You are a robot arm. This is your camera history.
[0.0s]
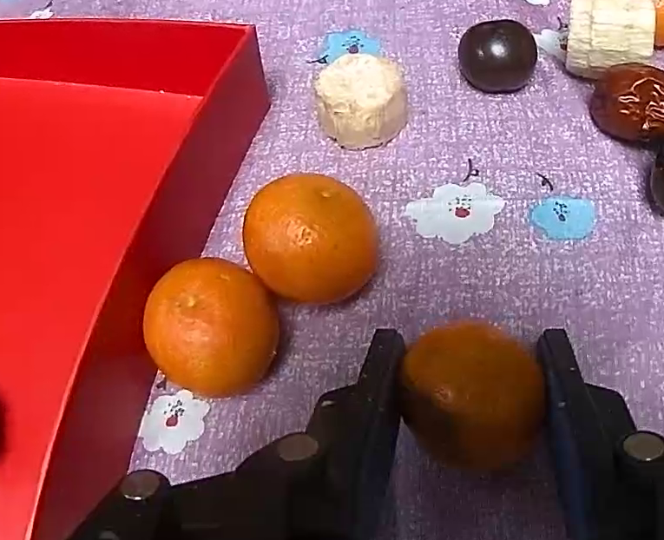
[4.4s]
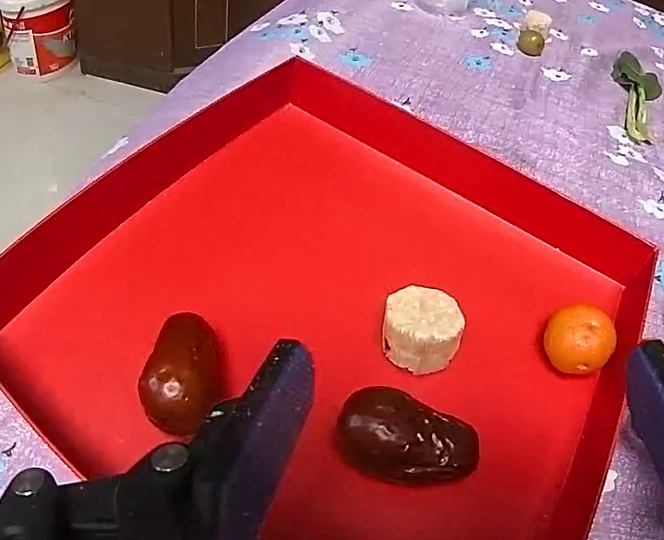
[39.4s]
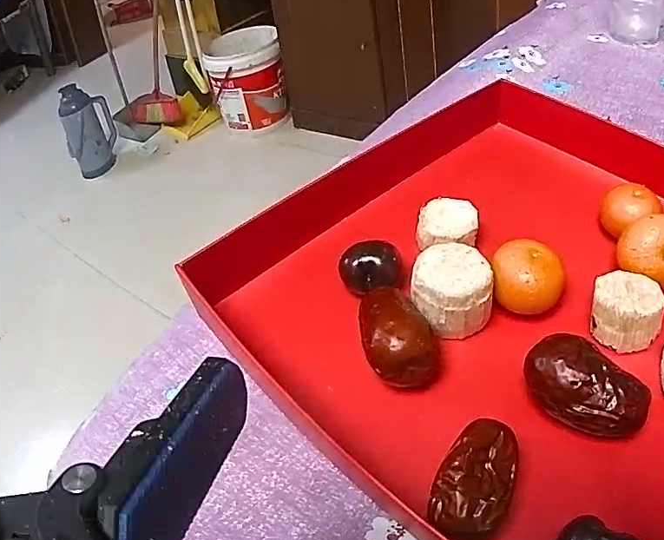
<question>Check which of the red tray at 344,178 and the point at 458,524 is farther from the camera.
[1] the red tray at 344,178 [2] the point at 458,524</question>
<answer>[1]</answer>
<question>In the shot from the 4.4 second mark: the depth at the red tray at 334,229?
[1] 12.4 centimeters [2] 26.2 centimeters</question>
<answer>[2]</answer>
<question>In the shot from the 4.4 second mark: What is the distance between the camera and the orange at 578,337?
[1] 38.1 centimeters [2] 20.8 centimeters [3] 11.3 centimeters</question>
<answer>[2]</answer>
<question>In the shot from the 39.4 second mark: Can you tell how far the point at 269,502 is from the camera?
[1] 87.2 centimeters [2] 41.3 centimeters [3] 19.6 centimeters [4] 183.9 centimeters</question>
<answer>[3]</answer>
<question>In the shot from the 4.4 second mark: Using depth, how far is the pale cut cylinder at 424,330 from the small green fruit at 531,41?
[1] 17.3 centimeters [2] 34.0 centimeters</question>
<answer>[2]</answer>
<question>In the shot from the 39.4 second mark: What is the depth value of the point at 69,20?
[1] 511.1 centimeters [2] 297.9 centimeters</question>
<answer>[2]</answer>
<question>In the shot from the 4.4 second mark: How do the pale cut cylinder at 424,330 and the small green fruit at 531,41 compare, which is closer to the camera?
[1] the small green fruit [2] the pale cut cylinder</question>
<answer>[2]</answer>
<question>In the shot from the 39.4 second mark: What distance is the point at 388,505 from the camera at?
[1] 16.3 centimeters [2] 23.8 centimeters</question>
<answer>[1]</answer>
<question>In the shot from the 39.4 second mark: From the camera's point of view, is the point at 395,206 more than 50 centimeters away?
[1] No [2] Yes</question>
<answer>[1]</answer>
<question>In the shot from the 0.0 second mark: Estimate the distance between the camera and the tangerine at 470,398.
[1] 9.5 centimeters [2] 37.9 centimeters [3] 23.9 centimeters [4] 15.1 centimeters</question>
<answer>[1]</answer>
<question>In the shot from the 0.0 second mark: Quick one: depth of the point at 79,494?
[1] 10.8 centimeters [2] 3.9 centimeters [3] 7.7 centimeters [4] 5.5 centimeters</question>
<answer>[1]</answer>
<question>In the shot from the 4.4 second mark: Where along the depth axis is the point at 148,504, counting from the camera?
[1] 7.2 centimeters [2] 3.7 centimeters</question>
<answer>[1]</answer>
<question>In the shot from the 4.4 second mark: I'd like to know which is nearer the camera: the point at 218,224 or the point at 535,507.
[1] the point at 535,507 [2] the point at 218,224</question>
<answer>[1]</answer>
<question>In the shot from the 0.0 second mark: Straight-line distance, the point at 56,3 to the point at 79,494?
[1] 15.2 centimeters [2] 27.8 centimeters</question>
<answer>[2]</answer>
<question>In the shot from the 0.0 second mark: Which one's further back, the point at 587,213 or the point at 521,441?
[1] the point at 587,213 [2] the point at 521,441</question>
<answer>[1]</answer>
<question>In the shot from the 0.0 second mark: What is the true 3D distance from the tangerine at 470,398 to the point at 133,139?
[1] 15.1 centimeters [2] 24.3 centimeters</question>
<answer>[1]</answer>
